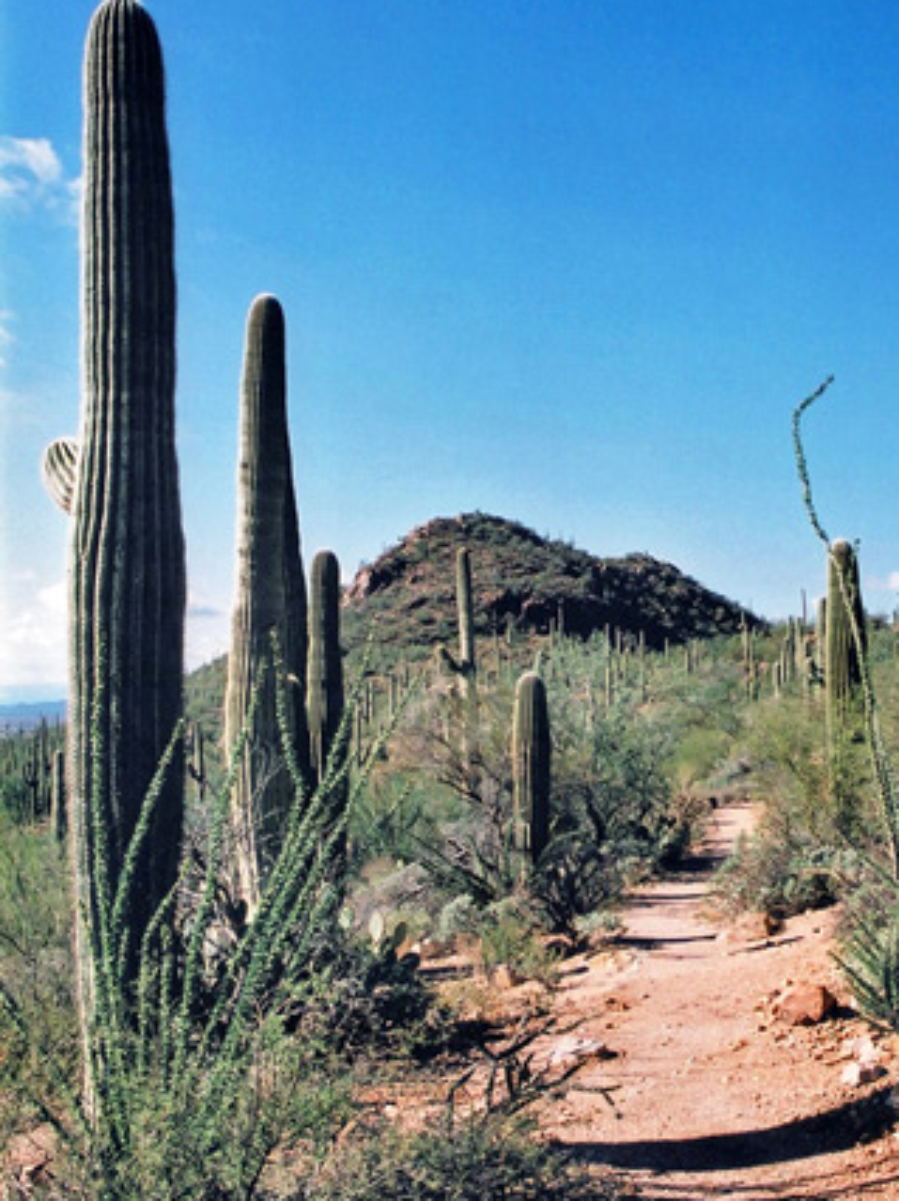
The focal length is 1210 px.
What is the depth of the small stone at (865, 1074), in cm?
639.1
